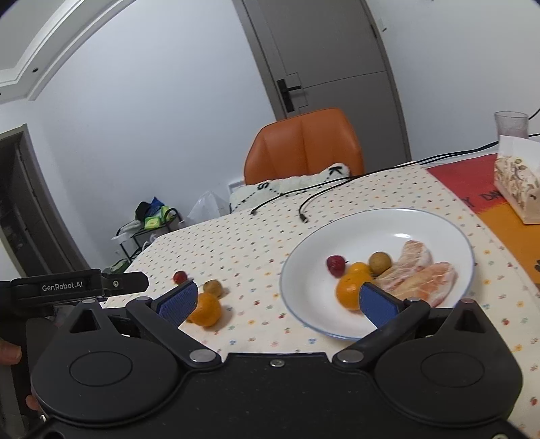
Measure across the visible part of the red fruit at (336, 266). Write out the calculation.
True span ≈ 2.6 cm
Edges: (336, 255), (336, 277)
Span in the image = 277 - 255 = 22 px
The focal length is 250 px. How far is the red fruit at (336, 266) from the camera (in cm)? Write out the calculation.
Depth = focal length * true span / span in the image = 250 * 2.6 / 22 = 29.5 cm
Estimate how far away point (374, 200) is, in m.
0.442
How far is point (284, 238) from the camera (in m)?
0.434
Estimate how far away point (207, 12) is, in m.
1.298
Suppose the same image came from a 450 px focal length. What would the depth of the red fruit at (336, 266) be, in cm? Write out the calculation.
Depth = focal length * true span / span in the image = 450 * 2.6 / 22 = 53.2 cm
